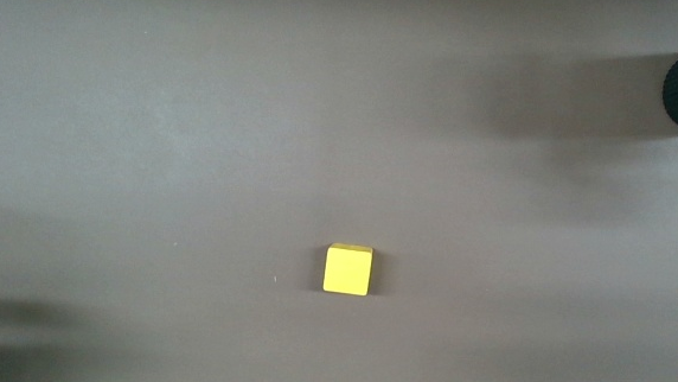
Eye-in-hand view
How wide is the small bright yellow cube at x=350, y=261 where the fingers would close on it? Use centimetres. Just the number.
4.9

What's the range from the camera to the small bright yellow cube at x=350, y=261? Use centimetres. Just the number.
51.5

